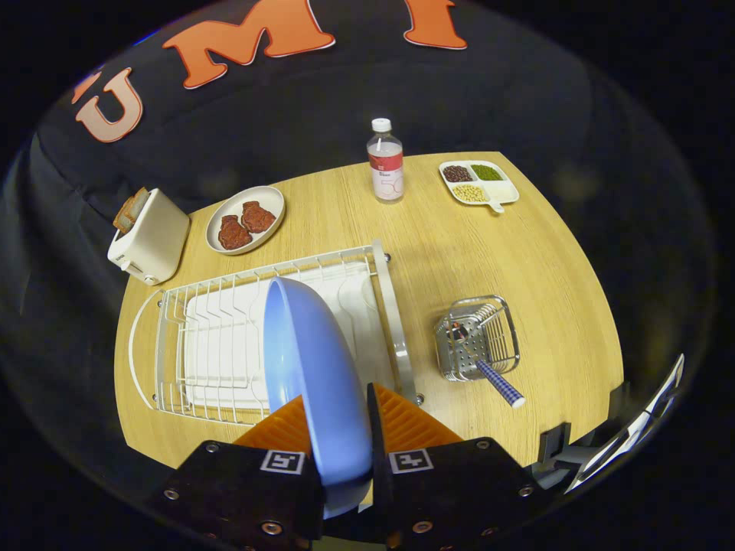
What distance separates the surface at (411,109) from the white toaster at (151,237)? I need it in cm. 65.1cm.
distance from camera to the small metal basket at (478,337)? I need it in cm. 30.1cm.
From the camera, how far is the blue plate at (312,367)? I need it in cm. 9.2cm.
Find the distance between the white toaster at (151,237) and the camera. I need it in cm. 36.4cm.
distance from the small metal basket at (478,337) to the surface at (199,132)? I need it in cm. 75.4cm.
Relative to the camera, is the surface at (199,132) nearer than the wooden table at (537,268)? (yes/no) No.
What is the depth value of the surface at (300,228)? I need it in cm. 47.1cm.
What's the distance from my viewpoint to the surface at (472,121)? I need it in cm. 47.1cm.
